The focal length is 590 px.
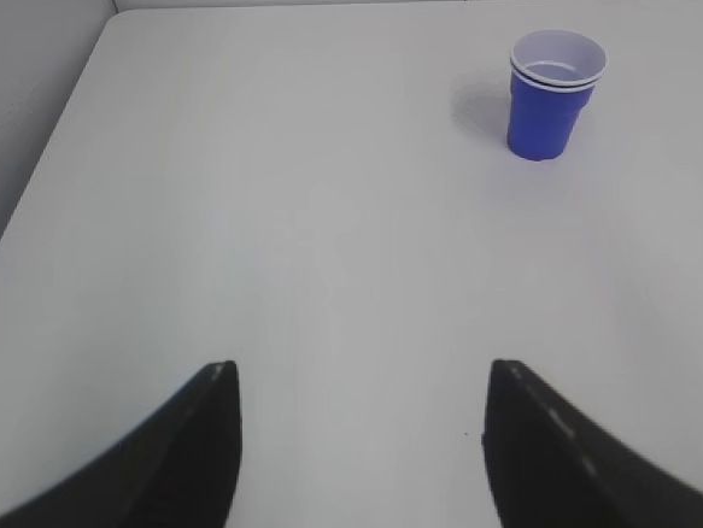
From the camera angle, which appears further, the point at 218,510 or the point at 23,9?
the point at 23,9

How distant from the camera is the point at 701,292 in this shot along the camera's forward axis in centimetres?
42.2

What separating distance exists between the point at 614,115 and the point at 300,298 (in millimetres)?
338

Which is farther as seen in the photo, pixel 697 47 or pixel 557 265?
pixel 697 47

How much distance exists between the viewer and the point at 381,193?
49.1 centimetres

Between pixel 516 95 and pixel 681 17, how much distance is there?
301 millimetres

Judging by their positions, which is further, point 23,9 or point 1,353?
point 23,9

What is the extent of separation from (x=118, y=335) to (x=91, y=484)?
0.360m

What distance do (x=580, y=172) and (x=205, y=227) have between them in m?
0.313

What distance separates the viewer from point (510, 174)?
1.642ft

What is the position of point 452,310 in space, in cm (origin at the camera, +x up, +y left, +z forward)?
(-3.3, -7.1, 41.9)

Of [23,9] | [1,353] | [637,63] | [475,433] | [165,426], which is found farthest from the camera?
[637,63]

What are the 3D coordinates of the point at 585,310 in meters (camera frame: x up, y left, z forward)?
(-0.032, -0.163, 0.416)

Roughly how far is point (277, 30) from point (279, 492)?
487 millimetres

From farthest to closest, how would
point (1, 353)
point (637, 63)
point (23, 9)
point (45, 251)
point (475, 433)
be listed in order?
point (637, 63) > point (23, 9) > point (45, 251) > point (1, 353) > point (475, 433)

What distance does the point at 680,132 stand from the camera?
20.64 inches

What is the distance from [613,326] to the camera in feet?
1.338

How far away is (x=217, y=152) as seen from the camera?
1.729 feet

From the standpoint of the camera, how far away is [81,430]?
1.223 feet

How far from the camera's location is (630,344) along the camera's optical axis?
399mm

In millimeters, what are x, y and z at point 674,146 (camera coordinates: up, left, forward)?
(101, -278, 513)

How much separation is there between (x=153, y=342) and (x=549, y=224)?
0.307 meters

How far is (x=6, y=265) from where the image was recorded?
45.5 cm
